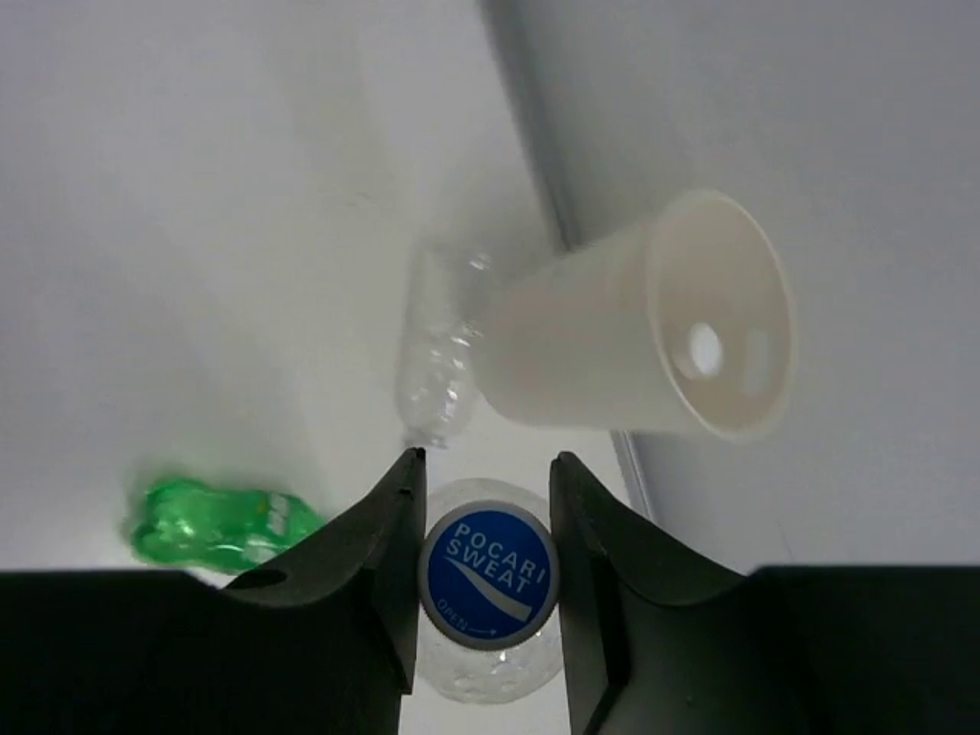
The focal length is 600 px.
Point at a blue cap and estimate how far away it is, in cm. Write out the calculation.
Location: (487, 565)
Endpoints: (482, 501), (494, 648)
Size in pixels = sqrt((494 - 482)**2 + (648 - 501)**2) = 147 px
Actual size ~ 2.9 cm
Depth = focal length * actual size / size in pixels = 600 * 2.9 / 147 = 11.8 cm
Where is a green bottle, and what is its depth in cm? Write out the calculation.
Location: (192, 521)
Endpoints: (220, 572), (233, 490)
Size in pixels = sqrt((233 - 220)**2 + (572 - 490)**2) = 83 px
Actual size ~ 5.6 cm
Depth = focal length * actual size / size in pixels = 600 * 5.6 / 83 = 40.5 cm
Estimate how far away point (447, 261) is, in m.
0.59
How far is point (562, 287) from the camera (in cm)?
52.9
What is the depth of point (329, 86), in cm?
52.8
